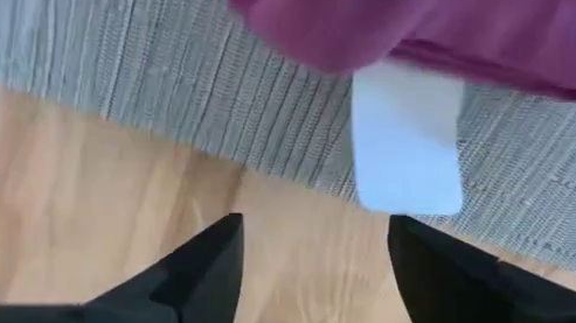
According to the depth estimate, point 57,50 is 100 mm from the camera.
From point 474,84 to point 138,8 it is 100 mm.
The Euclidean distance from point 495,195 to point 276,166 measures 82 mm.
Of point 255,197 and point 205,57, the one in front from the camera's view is point 205,57.
